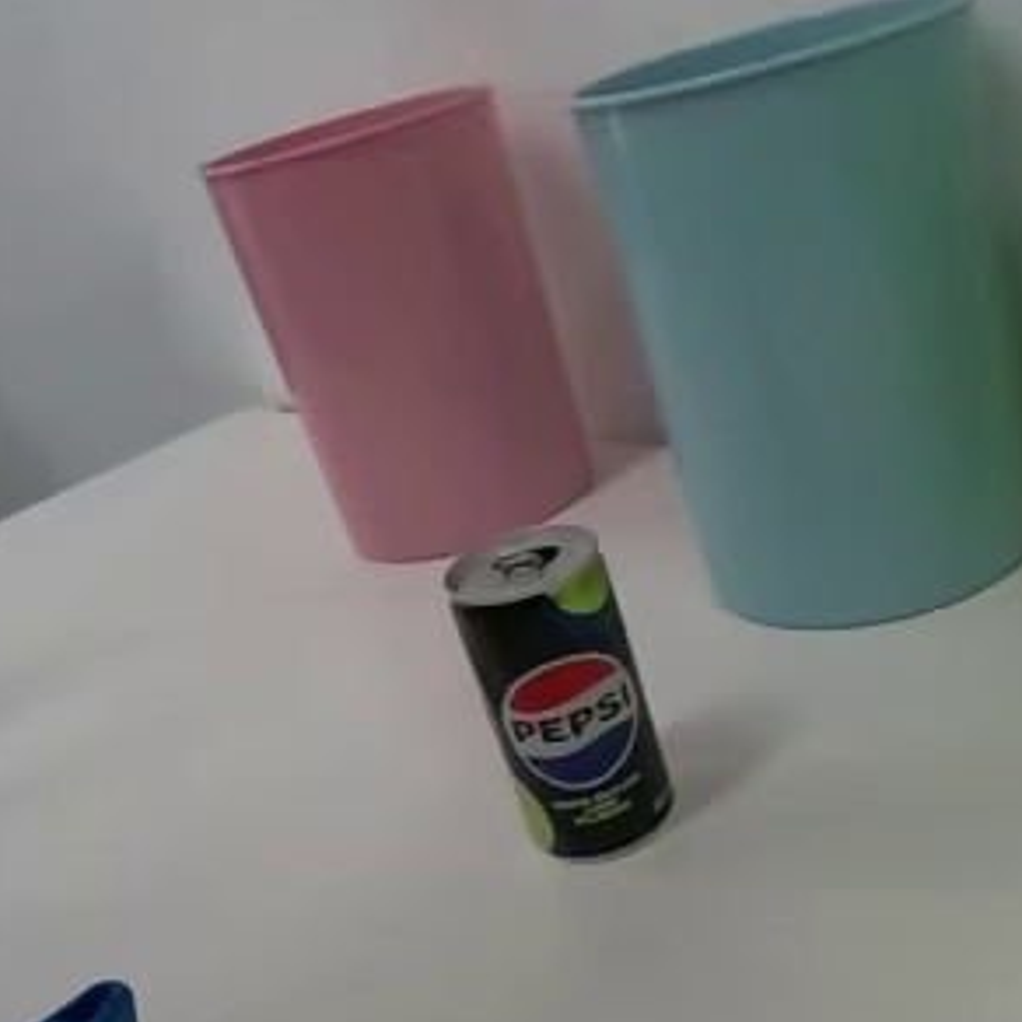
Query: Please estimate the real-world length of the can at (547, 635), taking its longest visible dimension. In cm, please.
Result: Approximately 11.3 centimetres
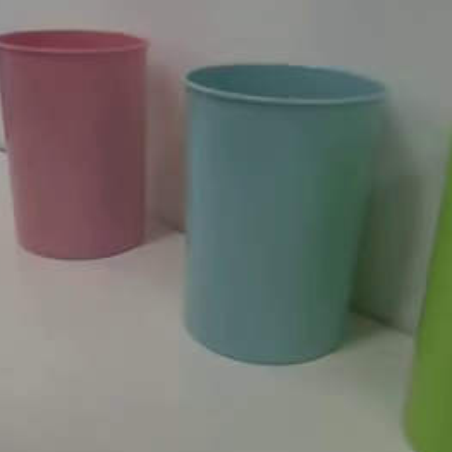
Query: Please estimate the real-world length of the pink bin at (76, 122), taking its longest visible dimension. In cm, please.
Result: Approximately 26.3 centimetres
